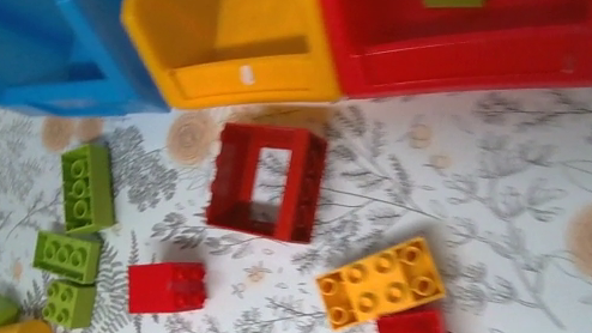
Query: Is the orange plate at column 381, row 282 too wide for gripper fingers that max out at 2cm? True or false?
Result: true
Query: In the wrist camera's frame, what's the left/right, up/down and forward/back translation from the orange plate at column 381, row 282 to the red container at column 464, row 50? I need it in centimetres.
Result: right: 3.2, then up: 11.1, then back: 3.0
